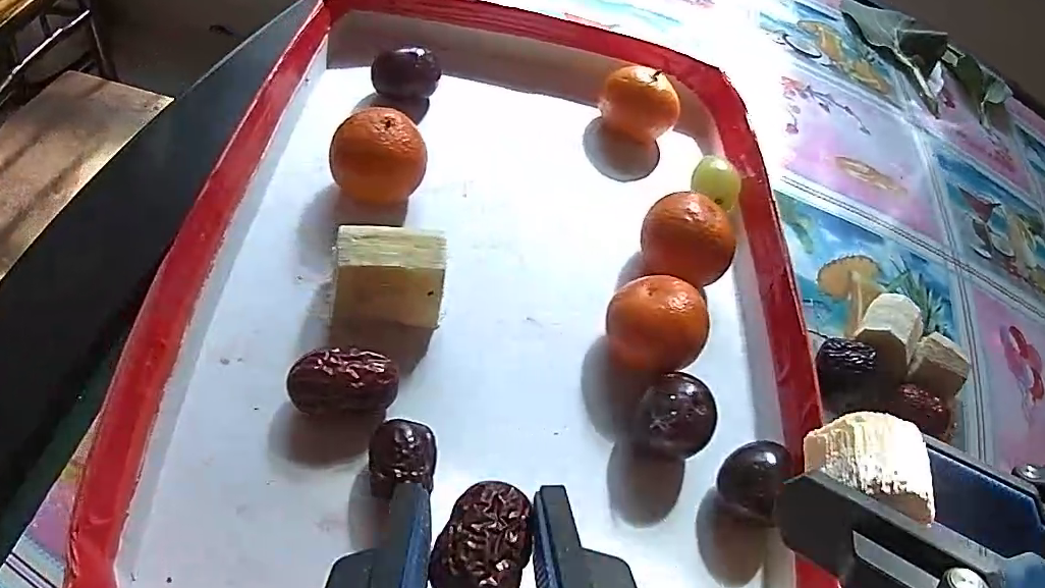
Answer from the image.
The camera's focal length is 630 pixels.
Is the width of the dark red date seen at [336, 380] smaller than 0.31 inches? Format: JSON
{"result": false}
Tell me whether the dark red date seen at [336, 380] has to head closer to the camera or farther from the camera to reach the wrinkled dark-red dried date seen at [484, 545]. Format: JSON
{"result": "closer"}
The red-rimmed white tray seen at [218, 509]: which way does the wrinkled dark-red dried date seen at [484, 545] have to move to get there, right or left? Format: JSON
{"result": "left"}
